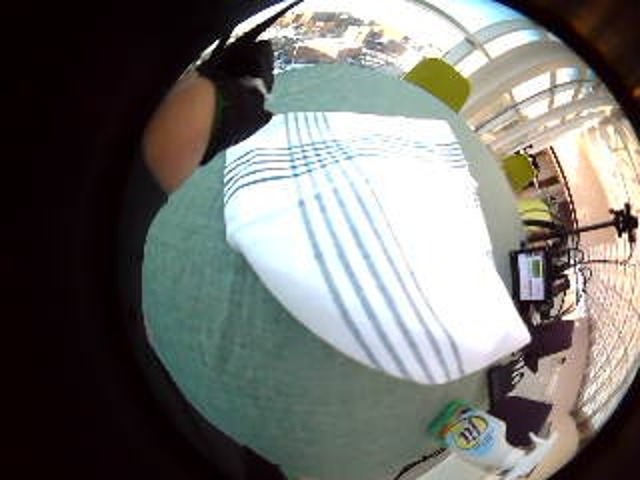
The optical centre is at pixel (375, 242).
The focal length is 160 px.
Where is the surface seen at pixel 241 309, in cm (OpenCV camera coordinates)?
(-11.3, 5.7, 10.0)

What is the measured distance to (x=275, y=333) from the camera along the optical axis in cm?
10.5

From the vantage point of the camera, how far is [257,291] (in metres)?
0.110

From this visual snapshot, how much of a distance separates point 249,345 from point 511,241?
54.4 cm

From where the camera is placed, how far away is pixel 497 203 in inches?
13.59

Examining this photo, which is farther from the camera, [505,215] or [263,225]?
[505,215]

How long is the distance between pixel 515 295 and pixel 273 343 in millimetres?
464

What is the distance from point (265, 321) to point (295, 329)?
0.027 m

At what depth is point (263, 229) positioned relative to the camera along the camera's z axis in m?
0.093

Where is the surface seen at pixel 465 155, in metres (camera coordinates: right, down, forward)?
(0.218, -0.211, 0.323)

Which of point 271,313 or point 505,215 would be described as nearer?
point 271,313

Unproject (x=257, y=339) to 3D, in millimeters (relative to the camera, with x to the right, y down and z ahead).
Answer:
(-99, 81, 97)

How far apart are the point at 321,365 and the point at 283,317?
0.054 m

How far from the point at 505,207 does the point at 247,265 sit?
56.6 cm

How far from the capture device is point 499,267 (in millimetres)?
274

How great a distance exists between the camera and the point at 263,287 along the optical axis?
0.114 m

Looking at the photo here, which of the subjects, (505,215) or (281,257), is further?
(505,215)

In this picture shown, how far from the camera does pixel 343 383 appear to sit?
0.372 ft

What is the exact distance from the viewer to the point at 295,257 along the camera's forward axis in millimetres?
98

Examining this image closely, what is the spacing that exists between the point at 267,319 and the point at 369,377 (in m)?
0.110

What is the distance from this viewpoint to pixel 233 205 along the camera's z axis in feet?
0.282
